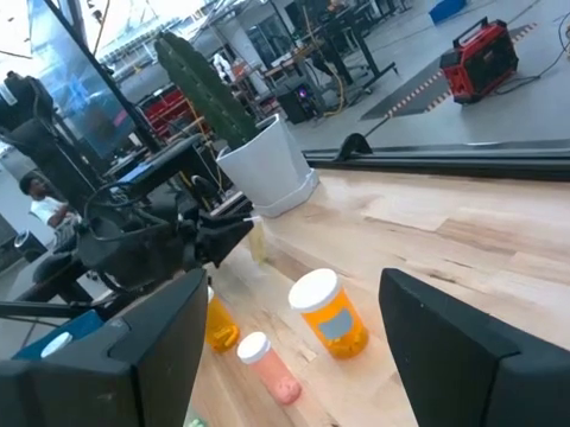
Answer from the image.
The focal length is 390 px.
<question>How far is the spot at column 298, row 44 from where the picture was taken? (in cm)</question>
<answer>The spot at column 298, row 44 sits about 475.2 cm away.</answer>
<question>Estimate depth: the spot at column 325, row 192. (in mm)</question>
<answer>About 659 mm from the camera.</answer>
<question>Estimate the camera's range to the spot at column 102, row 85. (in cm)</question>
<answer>Maybe 105.9 cm.</answer>
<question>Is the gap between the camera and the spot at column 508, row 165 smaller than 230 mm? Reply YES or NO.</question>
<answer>NO.</answer>
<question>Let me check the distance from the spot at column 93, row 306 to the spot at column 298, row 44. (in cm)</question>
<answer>467.0 cm or so.</answer>
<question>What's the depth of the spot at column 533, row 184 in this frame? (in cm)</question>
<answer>The camera is 39.3 cm from the spot at column 533, row 184.</answer>
